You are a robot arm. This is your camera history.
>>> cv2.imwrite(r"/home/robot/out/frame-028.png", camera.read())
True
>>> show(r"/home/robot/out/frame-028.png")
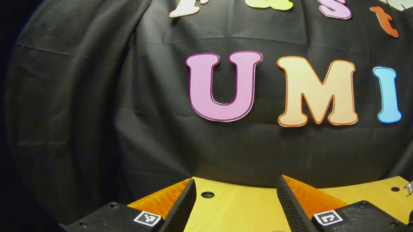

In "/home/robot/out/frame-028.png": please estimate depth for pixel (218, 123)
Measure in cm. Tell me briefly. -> Pixel (218, 123) appears at a camera distance of 61.7 centimeters.
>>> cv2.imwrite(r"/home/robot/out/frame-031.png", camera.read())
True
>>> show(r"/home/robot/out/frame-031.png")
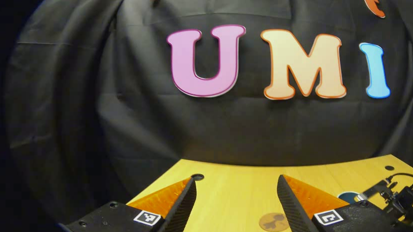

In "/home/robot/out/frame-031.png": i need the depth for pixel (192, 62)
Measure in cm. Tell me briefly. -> The range from the camera to pixel (192, 62) is 56.9 centimeters.
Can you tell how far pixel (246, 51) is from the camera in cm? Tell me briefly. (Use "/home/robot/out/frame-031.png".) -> Pixel (246, 51) lies at roughly 52.2 centimeters from the camera.
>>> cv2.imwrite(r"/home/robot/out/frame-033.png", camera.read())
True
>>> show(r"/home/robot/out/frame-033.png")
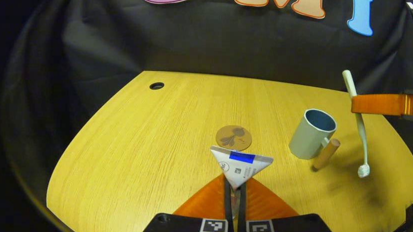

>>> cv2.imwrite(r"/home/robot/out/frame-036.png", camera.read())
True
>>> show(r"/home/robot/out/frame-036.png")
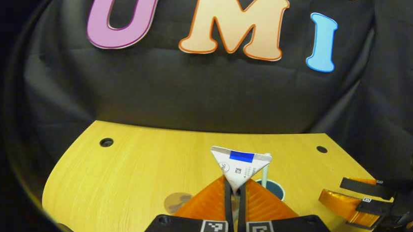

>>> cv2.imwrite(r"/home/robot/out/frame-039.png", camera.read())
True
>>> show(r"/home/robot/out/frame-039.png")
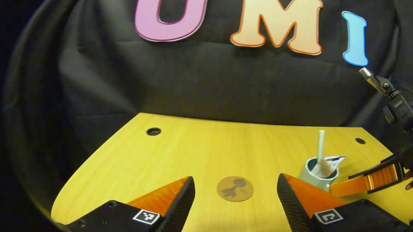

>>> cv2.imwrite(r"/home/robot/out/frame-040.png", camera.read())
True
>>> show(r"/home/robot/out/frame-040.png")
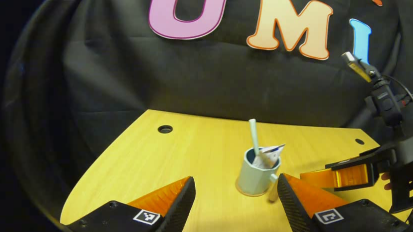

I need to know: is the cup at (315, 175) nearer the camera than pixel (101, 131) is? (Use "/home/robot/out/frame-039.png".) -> Yes
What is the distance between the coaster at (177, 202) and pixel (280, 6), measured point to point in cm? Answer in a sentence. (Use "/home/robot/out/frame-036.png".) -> The distance from the coaster at (177, 202) to pixel (280, 6) is 73.8 centimeters.
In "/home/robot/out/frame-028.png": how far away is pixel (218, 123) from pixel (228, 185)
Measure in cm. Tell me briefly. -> Between pixel (228, 185) and pixel (218, 123), the distance is 31.3 centimeters.
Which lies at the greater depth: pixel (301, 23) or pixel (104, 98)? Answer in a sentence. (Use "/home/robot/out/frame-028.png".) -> Comparing pixel (301, 23) with pixel (104, 98), the object at greater depth is pixel (104, 98).
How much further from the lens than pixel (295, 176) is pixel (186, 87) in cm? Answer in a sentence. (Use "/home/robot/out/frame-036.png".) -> Pixel (186, 87) sits deeper in the scene than pixel (295, 176), by 11.8 centimeters.
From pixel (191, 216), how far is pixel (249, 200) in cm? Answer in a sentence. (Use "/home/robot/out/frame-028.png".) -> The real-world distance between pixel (191, 216) and pixel (249, 200) is approximately 22.3 centimeters.
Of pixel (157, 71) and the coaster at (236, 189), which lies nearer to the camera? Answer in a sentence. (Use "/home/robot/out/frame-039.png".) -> Comparing how far pixel (157, 71) and the coaster at (236, 189) are from the camera, the nearer is the coaster at (236, 189).
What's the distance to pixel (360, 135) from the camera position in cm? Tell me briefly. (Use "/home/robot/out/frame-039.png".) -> The range from the camera to pixel (360, 135) is 49.0 centimeters.
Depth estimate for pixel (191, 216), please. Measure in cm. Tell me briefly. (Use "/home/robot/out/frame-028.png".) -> Pixel (191, 216) lies at roughly 41.7 centimeters from the camera.
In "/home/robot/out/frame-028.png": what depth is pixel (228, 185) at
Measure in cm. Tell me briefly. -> Pixel (228, 185) appears at a camera distance of 63.2 centimeters.
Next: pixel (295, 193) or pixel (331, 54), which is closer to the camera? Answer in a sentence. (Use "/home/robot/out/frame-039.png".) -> Comparing pixel (295, 193) with pixel (331, 54), the nearer to the camera is pixel (295, 193).
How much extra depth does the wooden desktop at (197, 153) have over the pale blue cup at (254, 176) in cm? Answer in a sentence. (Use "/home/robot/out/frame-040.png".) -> The distance from the camera to the wooden desktop at (197, 153) exceeds that to the pale blue cup at (254, 176) by 17.3 centimeters.
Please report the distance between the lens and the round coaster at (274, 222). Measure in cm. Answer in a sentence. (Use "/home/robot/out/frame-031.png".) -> The camera is separated from the round coaster at (274, 222) by 29.0 centimeters.
